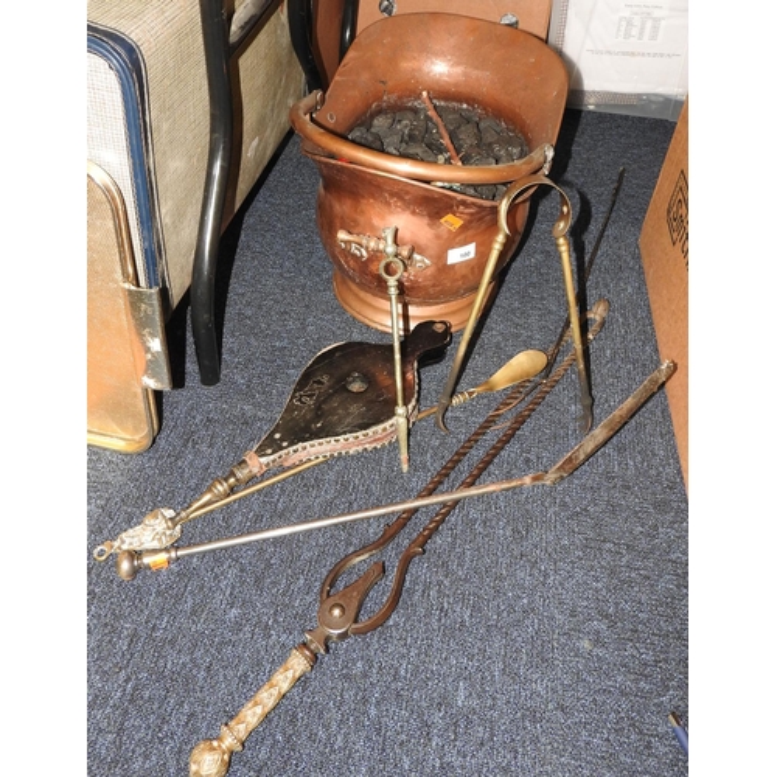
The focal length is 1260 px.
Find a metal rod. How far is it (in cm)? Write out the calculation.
Location: (448, 496)
Endpoints: (121, 575), (667, 379)
Size in pixels = sqrt((667 - 121)^2 + (575 - 379)^2) = 580 px
Actual size ≈ 61.8 cm
Distance from the camera = focal length * actual size / size in pixels = 1260 * 61.8 / 580 = 134.3 cm
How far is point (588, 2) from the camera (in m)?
1.912
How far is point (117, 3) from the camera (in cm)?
121.5
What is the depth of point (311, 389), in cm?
141.2
